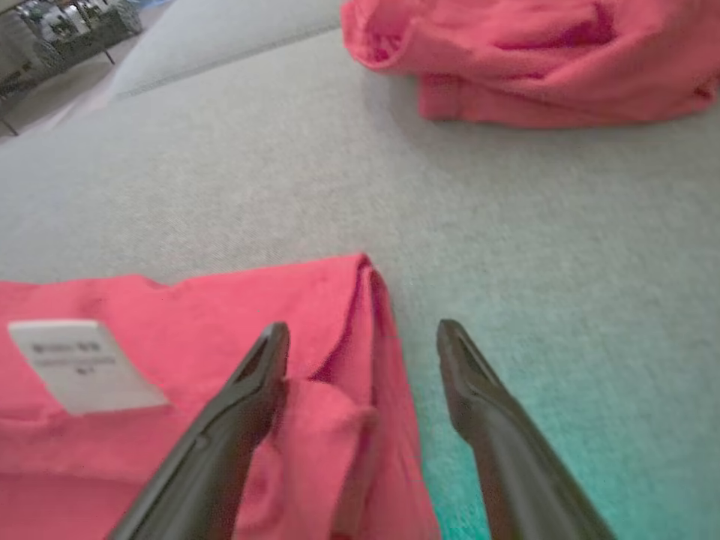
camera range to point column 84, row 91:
180 cm
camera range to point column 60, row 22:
215 cm
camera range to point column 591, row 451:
10 cm
